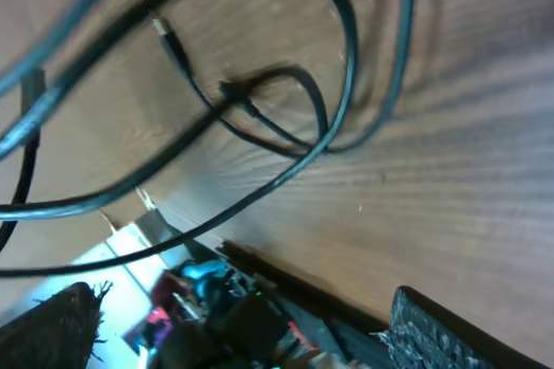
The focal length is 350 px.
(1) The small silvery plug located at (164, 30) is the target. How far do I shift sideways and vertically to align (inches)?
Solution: left 2.6, up 2.5
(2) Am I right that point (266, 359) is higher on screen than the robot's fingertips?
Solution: no
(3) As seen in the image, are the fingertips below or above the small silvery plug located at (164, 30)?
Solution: below
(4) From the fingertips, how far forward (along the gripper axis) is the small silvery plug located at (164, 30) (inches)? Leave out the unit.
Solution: 8.3
